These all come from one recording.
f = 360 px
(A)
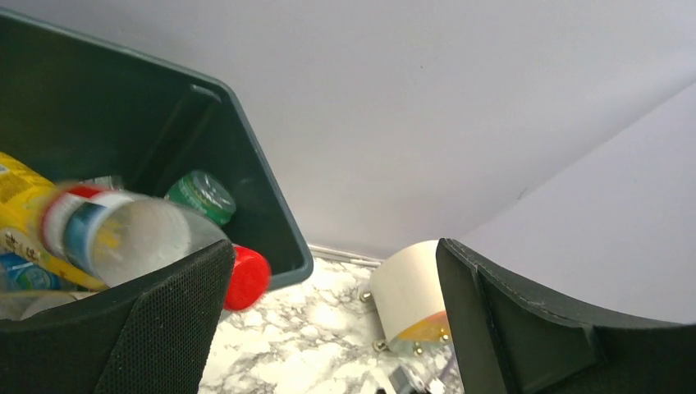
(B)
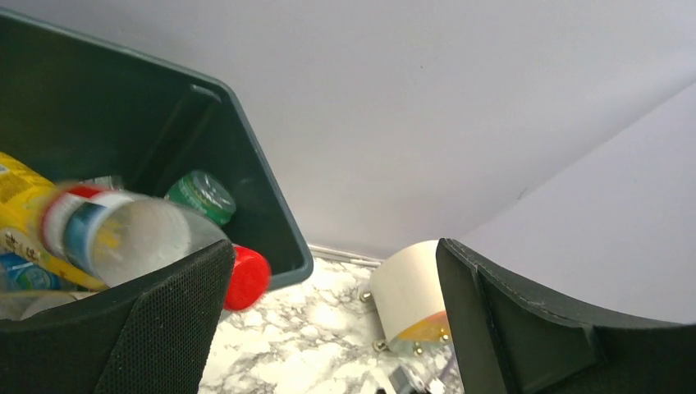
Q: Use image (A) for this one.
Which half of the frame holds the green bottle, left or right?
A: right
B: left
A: B
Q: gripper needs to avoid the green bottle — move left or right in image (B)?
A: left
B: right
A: B
